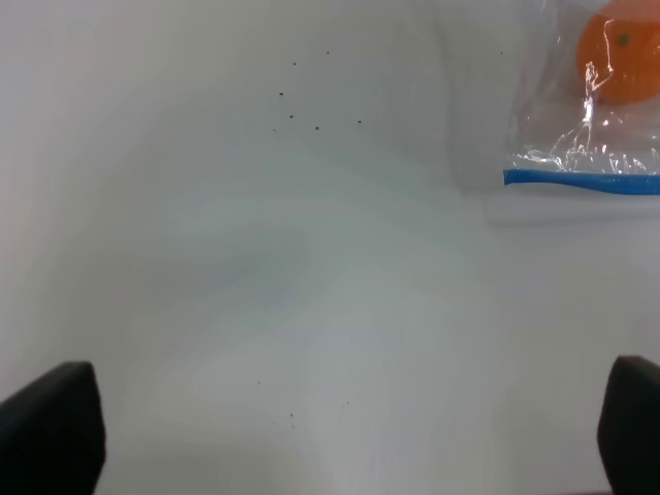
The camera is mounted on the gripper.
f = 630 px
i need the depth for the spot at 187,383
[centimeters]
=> 33.6 cm
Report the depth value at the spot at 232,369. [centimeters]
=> 33.9 cm
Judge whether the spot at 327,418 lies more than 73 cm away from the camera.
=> No
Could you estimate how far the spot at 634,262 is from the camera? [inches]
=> 14.5 in
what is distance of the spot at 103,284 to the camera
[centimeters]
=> 36.7 cm
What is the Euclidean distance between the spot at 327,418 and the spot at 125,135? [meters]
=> 0.234 m
